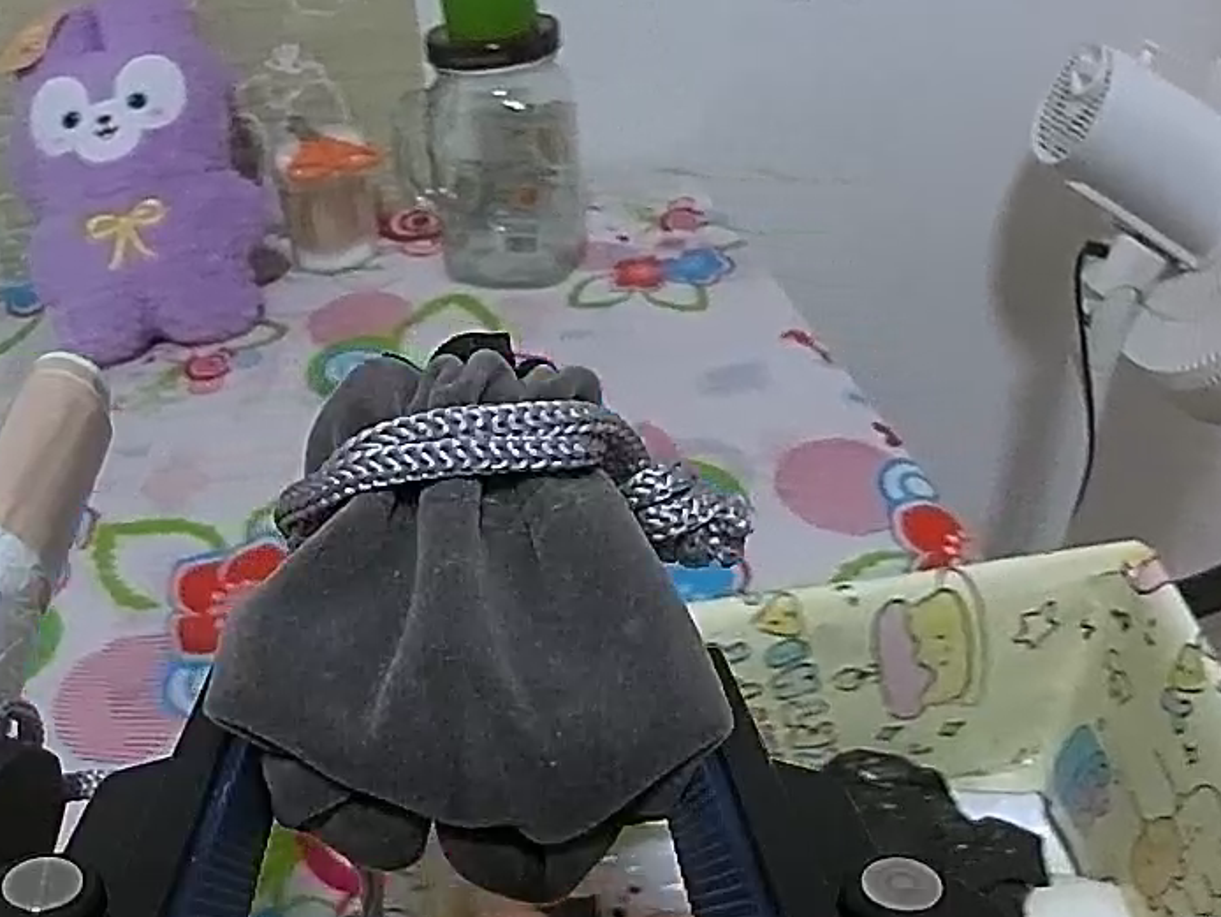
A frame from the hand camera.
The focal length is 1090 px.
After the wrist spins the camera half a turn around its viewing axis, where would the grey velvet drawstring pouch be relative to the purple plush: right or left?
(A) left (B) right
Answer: A
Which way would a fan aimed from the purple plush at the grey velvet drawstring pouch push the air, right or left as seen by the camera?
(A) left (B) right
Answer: B
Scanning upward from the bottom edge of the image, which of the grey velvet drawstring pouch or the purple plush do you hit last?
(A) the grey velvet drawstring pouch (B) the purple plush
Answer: B
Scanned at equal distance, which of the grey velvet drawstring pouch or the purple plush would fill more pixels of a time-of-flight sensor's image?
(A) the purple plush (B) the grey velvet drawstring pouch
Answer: A
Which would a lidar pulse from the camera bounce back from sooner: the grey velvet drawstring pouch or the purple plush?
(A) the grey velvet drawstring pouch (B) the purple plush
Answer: A
